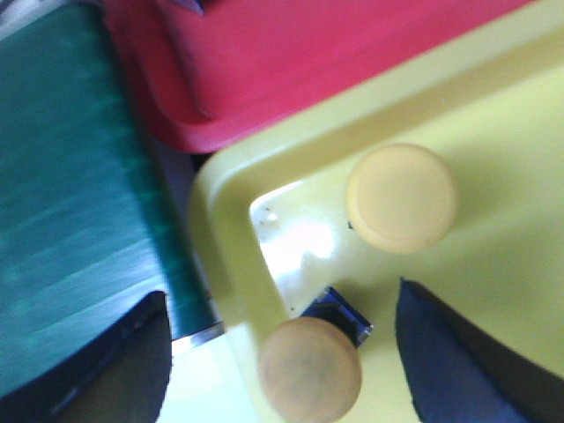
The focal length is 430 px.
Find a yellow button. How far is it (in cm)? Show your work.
Pixel: (402, 193)
Edge pixels: (346, 198), (456, 198)
Apparent span = 456 - 346 = 110 px
Actual span ~ 3.7 cm
Distance = focal length * actual span / apparent span = 430 * 3.7 / 110 = 14.5 cm
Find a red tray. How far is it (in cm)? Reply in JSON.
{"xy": [214, 75], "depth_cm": 25.1}
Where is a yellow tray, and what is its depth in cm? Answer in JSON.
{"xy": [478, 100], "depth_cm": 22.0}
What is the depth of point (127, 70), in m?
0.223
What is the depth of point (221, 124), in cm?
21.8
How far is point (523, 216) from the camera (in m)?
0.214
